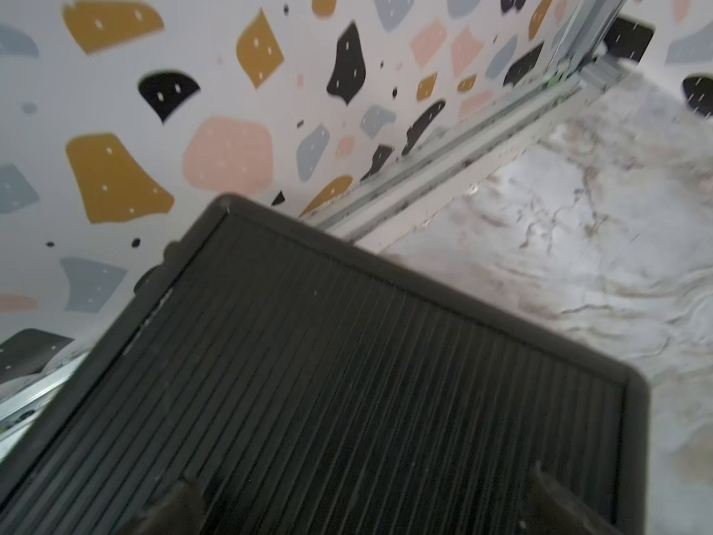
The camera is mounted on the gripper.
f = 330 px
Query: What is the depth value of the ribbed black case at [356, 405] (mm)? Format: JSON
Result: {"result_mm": 118}
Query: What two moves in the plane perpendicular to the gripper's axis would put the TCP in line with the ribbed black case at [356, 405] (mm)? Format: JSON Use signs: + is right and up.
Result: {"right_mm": -2, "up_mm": 4}
